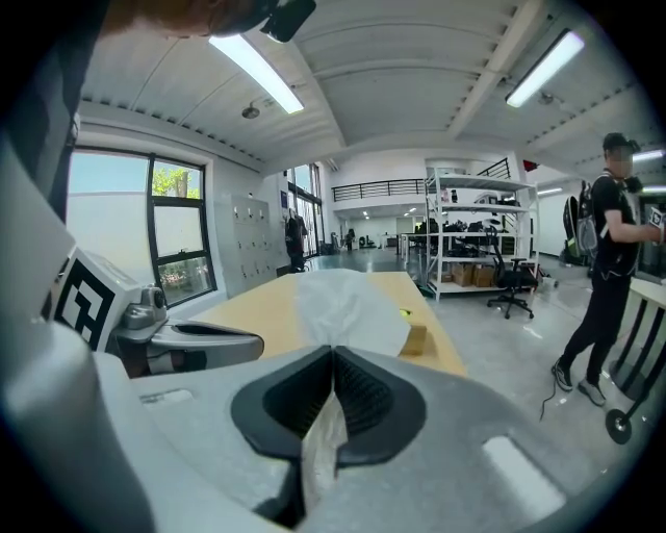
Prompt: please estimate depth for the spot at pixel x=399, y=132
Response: Roughly 210.6 cm from the viewpoint.

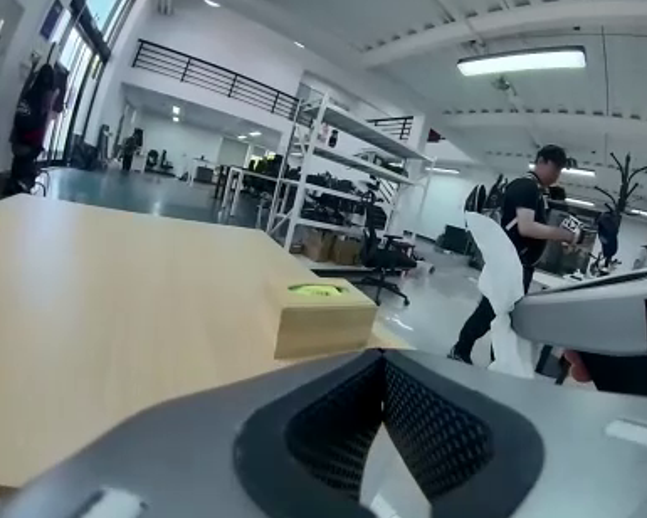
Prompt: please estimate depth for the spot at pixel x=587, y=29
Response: Roughly 78.2 cm from the viewpoint.

